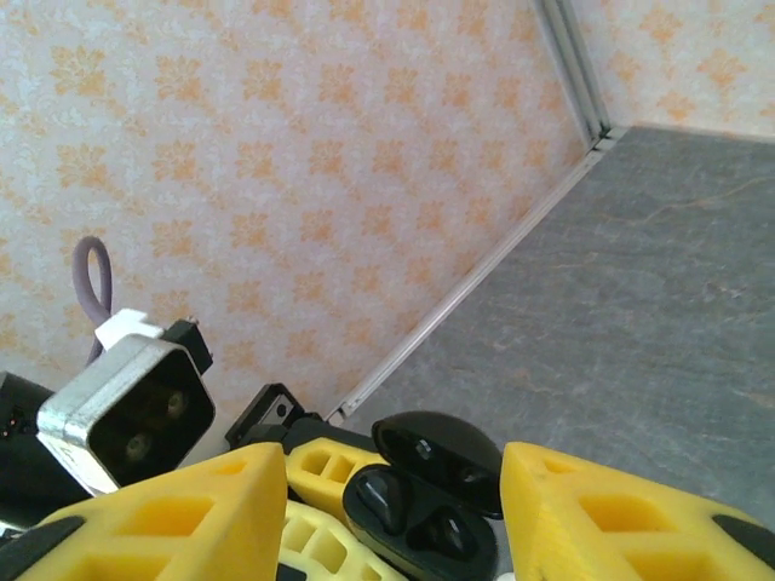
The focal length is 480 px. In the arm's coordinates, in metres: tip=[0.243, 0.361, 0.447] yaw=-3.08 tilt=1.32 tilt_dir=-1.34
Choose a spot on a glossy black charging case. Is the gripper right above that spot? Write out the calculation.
Glossy black charging case: pixel (418, 508)
Going straight down, the gripper lands at: (507, 547)
Error right in the image ≈ -0.020 m
Error up in the image ≈ 0.011 m
Image right, in the arm's axes = (cos(yaw), sin(yaw)) = (cos(-3.08), sin(-3.08)) = (-0.998, -0.062)
Image up, in the arm's axes = (-sin(yaw), cos(yaw)) = (0.062, -0.998)
Move = error right × image right + error up × image up = -0.020 × (-0.998, -0.062) + 0.011 × (0.062, -0.998) = (0.021, -0.010) m
New position = tip + move = (0.243, 0.361) + (0.021, -0.010) = (0.264, 0.351) m
Distance to move = √(0.021² + (-0.010)²) = 0.023 m
Lined up (within 0.02 m)? 0.023 ≥ 0.02, so no
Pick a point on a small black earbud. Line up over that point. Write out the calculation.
Small black earbud: pixel (383, 490)
Going straight down, the gripper lands at: (507, 547)
Error right in the image ≈ -0.028 m
Error up in the image ≈ 0.016 m
Image right, in the arm's axes = (cos(yaw), sin(yaw)) = (cos(-3.08), sin(-3.08)) = (-0.998, -0.062)
Image up, in the arm's axes = (-sin(yaw), cos(yaw)) = (0.062, -0.998)
Move = error right × image right + error up × image up = -0.028 × (-0.998, -0.062) + 0.016 × (0.062, -0.998) = (0.029, -0.014) m
New position = tip + move = (0.243, 0.361) + (0.029, -0.014) = (0.272, 0.347) m
Distance to move = √(0.029² + (-0.014)²) = 0.032 m
Lined up before the move (within 0.02 m)? 0.032 ≥ 0.02, so no
